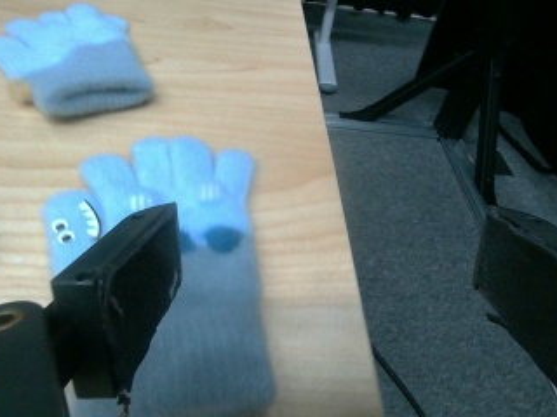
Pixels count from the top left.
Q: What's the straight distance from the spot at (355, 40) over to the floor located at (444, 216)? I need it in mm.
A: ~1070 mm
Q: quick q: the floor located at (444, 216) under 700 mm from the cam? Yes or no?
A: No
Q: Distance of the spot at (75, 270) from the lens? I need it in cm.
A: ~6.4 cm
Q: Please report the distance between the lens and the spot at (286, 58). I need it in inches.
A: ~10.9 in
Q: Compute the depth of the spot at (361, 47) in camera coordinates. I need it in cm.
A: ~168.3 cm
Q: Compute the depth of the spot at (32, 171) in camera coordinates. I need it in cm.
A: ~17.5 cm
